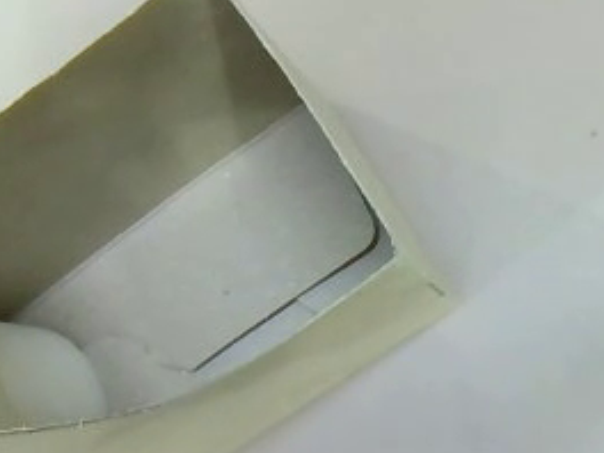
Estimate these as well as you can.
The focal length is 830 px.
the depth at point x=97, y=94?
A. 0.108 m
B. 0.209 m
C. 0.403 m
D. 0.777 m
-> B
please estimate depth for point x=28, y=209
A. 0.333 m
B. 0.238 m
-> B
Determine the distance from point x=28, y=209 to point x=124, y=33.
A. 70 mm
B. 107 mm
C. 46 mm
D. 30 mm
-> A
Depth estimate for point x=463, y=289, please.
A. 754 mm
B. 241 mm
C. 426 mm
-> B
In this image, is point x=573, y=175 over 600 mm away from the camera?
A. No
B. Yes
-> A
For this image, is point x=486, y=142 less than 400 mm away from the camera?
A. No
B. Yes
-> B
